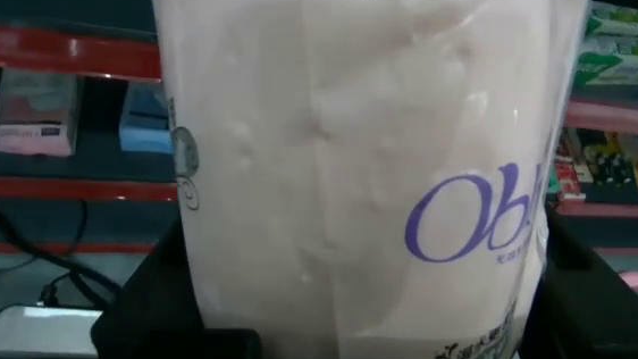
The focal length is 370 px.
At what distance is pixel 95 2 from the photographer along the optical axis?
0.336m

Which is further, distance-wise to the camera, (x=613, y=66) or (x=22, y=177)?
(x=22, y=177)

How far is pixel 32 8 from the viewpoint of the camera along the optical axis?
32.0cm

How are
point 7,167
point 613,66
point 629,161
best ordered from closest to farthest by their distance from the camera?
point 613,66
point 7,167
point 629,161

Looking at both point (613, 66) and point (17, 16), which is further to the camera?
point (613, 66)

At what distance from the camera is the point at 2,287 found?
3.336ft

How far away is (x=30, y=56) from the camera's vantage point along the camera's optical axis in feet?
1.081

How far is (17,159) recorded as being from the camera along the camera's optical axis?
0.664 meters

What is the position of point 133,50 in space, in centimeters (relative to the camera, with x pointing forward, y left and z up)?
(33.7, 16.8, 11.7)

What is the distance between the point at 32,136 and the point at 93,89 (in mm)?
139

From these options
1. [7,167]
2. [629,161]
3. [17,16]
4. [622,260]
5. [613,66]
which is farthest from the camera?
[622,260]

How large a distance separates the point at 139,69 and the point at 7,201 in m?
0.899

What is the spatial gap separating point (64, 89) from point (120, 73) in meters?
0.440

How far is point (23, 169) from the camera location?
0.663 meters

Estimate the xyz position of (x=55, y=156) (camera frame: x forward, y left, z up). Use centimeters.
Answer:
(67.9, 47.6, 4.2)

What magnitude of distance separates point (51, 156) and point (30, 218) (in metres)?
0.426

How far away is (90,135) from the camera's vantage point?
0.703 metres

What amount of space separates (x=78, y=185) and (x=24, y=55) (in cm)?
42.5

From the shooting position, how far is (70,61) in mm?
337

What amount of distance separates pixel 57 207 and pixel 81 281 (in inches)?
8.42

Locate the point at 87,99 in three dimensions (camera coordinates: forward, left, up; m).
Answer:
(0.717, 0.443, 0.154)

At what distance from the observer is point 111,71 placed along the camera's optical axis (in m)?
0.349
